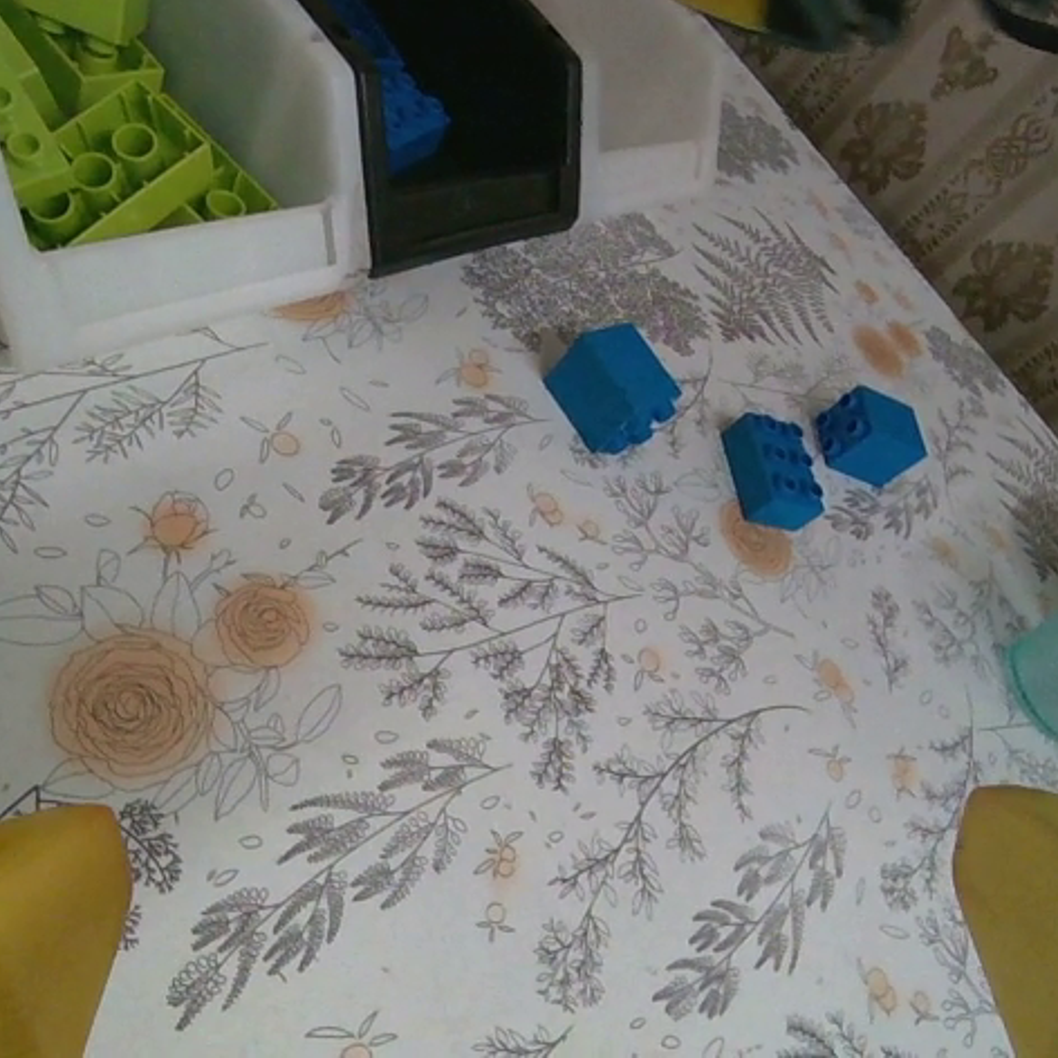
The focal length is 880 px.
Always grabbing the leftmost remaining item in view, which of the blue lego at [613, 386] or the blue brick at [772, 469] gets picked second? the blue brick
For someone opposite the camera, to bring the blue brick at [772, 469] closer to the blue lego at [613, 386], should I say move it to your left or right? right
